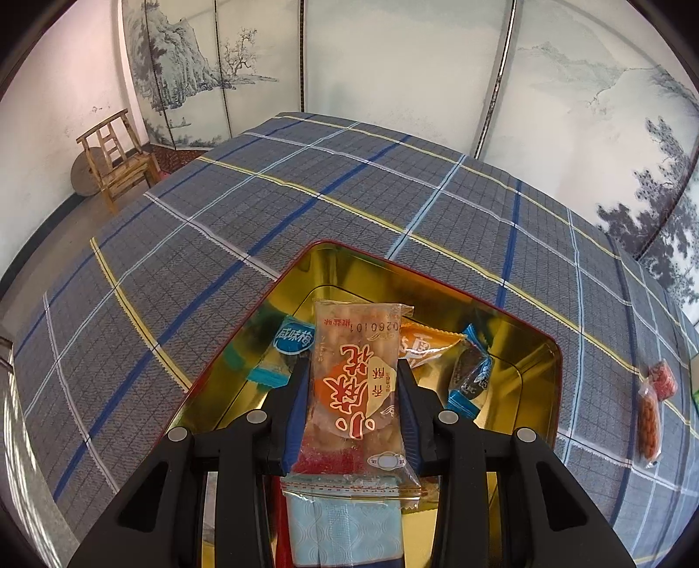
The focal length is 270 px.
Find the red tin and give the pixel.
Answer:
(538, 393)

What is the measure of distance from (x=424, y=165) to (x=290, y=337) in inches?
12.65

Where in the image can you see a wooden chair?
[116, 157]

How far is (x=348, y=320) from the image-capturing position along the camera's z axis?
0.421 feet

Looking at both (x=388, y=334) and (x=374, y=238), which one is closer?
(x=388, y=334)

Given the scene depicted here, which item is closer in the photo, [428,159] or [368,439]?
[368,439]

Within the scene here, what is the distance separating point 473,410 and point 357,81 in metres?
0.702

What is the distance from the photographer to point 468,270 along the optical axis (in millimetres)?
229

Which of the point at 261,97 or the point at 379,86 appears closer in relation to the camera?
the point at 379,86

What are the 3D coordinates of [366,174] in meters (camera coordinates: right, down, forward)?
(0.020, -0.155, 0.317)

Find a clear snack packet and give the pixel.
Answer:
(356,380)

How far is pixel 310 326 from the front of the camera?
0.158 m

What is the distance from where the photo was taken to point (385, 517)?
0.095 m

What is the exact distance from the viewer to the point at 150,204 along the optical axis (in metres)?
0.276

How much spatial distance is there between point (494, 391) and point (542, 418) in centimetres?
4.9

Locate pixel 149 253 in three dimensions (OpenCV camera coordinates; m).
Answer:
(-0.212, -0.045, 0.223)

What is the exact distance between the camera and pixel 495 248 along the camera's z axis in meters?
0.250

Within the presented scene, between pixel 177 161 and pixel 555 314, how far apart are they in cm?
179.6

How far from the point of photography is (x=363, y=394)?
0.104 metres

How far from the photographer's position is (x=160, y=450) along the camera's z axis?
0.173 ft

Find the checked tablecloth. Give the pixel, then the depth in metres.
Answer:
(262, 209), 0.264 metres
